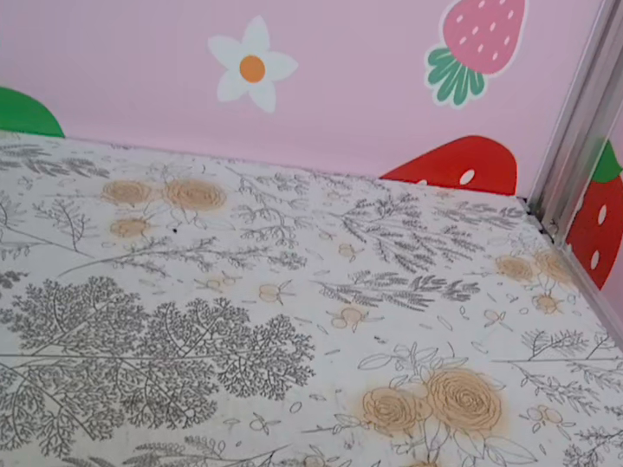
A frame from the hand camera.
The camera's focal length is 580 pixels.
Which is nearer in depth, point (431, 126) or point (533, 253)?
point (533, 253)

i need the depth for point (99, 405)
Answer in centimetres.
approx. 25.1 cm

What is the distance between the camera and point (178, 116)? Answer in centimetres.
approx. 47.9 cm

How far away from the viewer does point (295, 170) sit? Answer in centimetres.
approx. 46.2 cm

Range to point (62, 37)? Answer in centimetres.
approx. 44.9 cm

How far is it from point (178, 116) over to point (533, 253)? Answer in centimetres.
approx. 28.6 cm

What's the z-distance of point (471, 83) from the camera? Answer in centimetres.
approx. 48.2 cm

